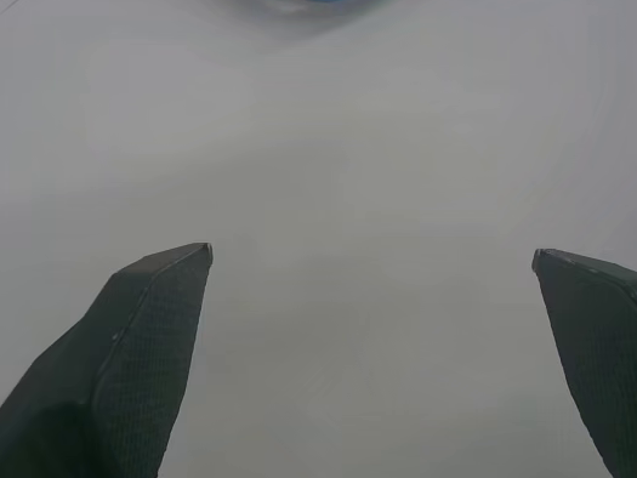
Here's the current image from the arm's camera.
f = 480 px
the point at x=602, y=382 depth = 0.074m
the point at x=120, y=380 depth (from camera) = 0.063m
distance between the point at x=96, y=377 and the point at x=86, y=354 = 0.004m
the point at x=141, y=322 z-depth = 0.069m
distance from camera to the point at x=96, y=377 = 0.059m
